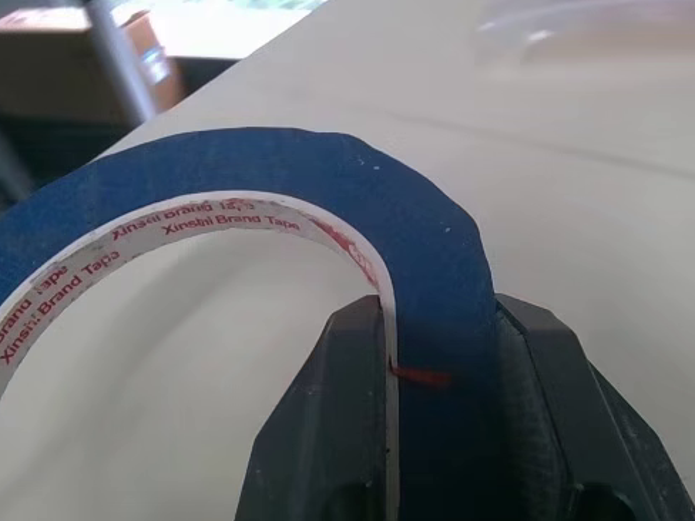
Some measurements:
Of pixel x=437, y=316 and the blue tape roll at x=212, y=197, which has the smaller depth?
Pixel x=437, y=316.

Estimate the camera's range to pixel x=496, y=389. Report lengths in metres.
0.078m.

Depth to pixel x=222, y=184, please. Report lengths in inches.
4.6in.

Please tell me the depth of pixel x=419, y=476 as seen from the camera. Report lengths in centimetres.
7.3cm.

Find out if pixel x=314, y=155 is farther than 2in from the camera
Yes.

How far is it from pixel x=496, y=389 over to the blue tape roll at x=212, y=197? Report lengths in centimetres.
6.8cm.

